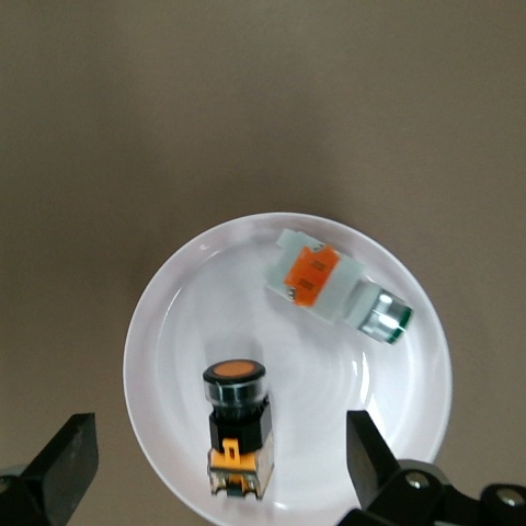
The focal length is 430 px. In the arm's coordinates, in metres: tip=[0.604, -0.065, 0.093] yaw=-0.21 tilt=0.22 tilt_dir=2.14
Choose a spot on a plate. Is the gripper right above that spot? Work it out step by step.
Plate: at (159, 330)
Spot straight below the gripper: (244, 384)
Gap right in the picture ~ -0.059 m
Gap up in the picture ~ 0.023 m
Picture right, in the arm's axes = (cos(yaw), sin(yaw)) = (cos(-0.21), sin(-0.21)) = (0.978, -0.208)
Picture up, in the arm's axes = (-sin(yaw), cos(yaw)) = (0.208, 0.978)
Move = gap right * picture right + gap up * picture up = -0.059 * (0.978, -0.208) + 0.023 * (0.208, 0.978) = (-0.053, 0.035) m
New position = tip + move = (0.604, -0.065) + (-0.053, 0.035) = (0.551, -0.030) m
Length of the move = sqrt((-0.053)**2 + 0.035**2) = 0.064 m
Lined up (within 0.02 m)? 0.064 >= 0.02, so no
